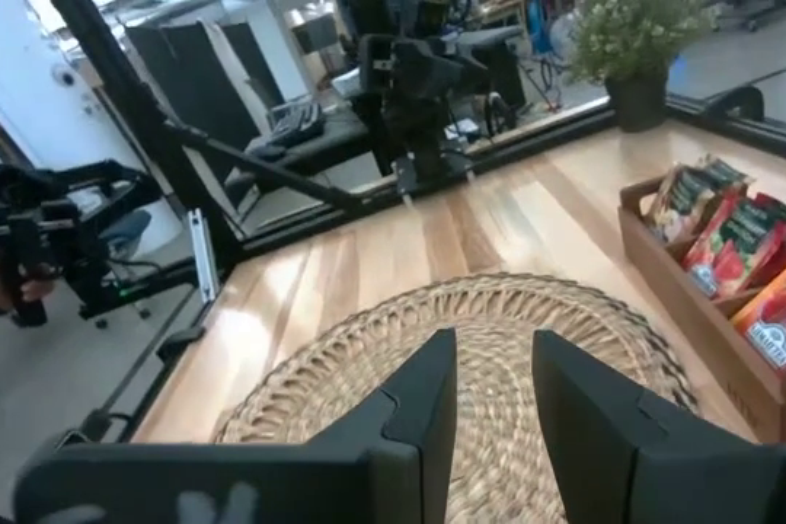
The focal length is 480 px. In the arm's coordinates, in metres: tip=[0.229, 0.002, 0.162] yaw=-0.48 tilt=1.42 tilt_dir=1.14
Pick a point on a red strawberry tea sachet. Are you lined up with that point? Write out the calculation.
Red strawberry tea sachet: at (741, 239)
Where the gripper would land, going straight down: below the image
Error right in the image ≈ 0.153 m
Error up in the image ≈ 0.189 m
Image right, in the arm's axes = (cos(yaw), sin(yaw)) = (cos(-0.48), sin(-0.48)) = (0.887, -0.462)
Image up, in the arm's axes = (-sin(yaw), cos(yaw)) = (0.462, 0.887)
Move = error right × image right + error up × image up = 0.153 × (0.887, -0.462) + 0.189 × (0.462, 0.887) = (0.223, 0.097) m
Target = tip + move = (0.229, 0.002) + (0.223, 0.097) = (0.452, 0.099) m
Length of the move = √(0.223² + 0.097²) = 0.243 m
Lined up (within 0.02 m)? 0.243 ≥ 0.02, so no
